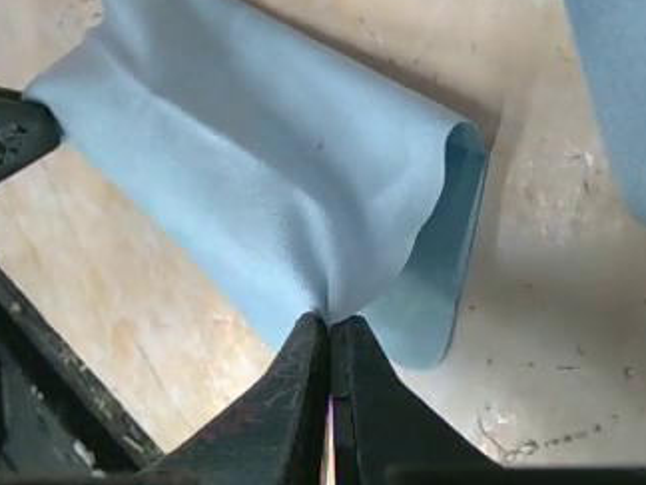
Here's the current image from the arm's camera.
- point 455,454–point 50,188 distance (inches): 9.7
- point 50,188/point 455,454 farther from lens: point 50,188
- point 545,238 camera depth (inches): 5.2
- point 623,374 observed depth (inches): 5.0
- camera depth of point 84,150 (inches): 8.0
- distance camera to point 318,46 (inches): 6.3
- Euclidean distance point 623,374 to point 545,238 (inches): 1.0
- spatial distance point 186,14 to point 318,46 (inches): 1.7
